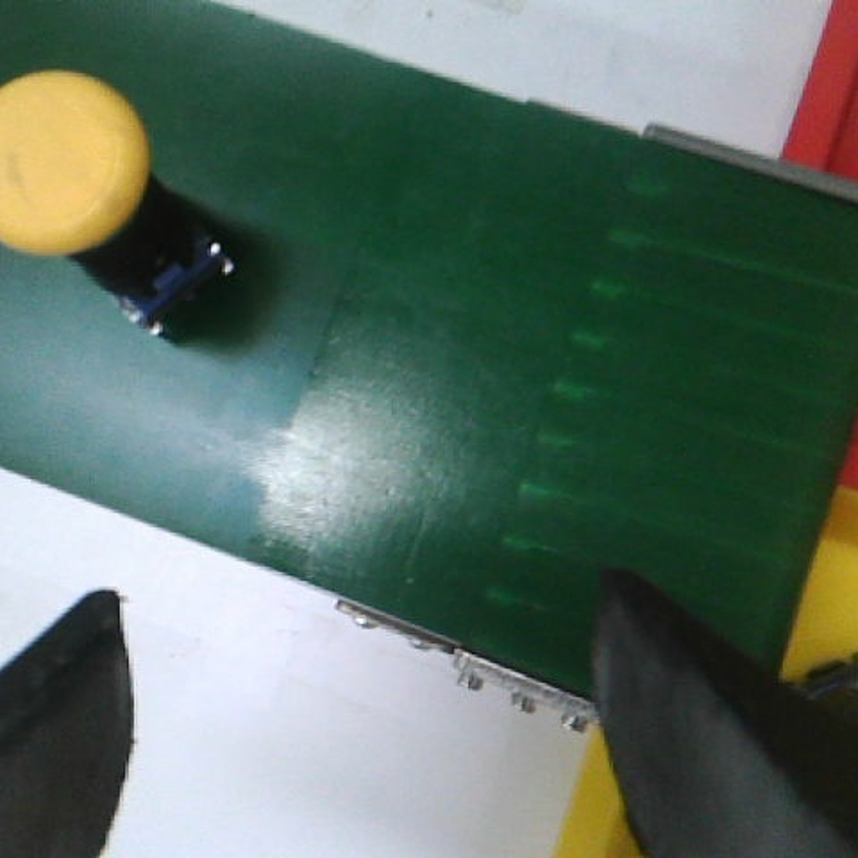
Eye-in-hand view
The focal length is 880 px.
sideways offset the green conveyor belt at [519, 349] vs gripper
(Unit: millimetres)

Right by 41 millimetres

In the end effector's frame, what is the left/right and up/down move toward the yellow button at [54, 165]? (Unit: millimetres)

Left by 62 millimetres, up by 55 millimetres

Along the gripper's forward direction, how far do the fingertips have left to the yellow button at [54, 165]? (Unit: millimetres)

80 millimetres

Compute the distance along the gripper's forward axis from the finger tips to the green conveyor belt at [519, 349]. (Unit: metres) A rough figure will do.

0.13 metres

